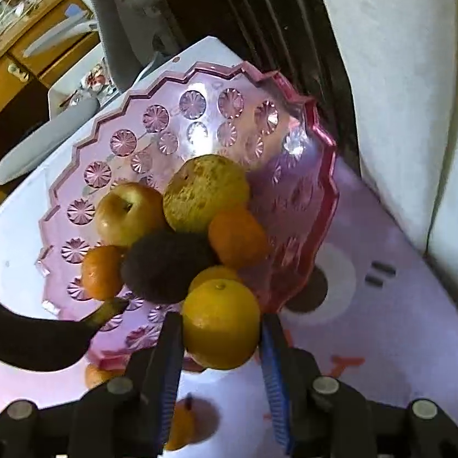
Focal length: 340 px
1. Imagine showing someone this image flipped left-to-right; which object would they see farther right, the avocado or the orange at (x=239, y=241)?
the avocado
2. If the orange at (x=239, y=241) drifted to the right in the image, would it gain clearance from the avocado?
yes
